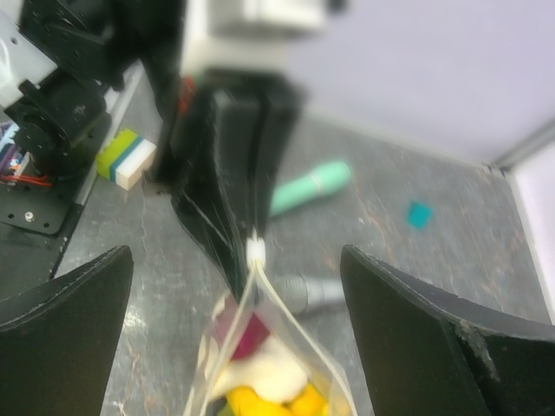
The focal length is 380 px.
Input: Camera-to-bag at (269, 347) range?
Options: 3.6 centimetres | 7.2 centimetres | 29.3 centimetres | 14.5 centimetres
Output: 29.3 centimetres
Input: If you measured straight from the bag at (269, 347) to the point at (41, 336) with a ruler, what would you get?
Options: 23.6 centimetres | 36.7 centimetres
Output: 23.6 centimetres
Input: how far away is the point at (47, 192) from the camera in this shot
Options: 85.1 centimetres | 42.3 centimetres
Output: 42.3 centimetres
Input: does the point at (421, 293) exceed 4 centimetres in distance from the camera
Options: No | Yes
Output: Yes
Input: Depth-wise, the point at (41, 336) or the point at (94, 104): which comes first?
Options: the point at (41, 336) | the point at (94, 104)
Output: the point at (41, 336)
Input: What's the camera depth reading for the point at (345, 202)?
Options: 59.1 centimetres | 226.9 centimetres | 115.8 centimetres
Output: 59.1 centimetres
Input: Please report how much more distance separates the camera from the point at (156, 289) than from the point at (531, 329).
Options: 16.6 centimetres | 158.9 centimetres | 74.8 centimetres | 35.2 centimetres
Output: 35.2 centimetres
